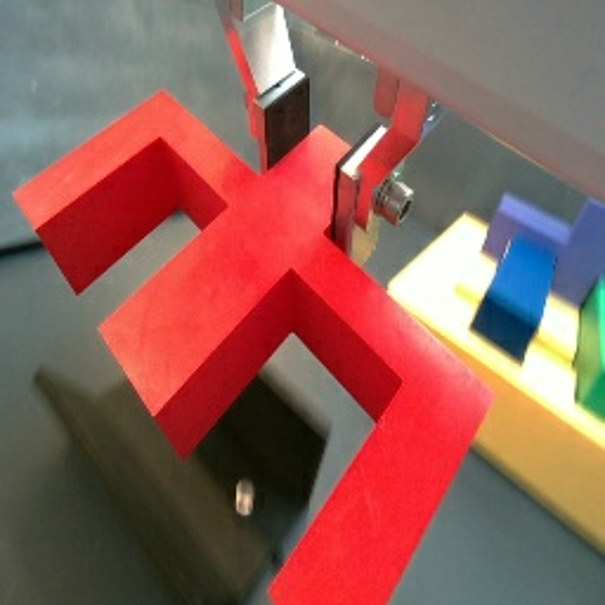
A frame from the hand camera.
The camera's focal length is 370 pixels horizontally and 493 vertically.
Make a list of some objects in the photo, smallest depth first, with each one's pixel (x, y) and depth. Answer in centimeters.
1. yellow wooden board: [535, 431], 23.8 cm
2. green block: [589, 365], 24.2 cm
3. blue block: [511, 310], 24.5 cm
4. purple block: [582, 261], 32.5 cm
5. purple block: [514, 216], 34.8 cm

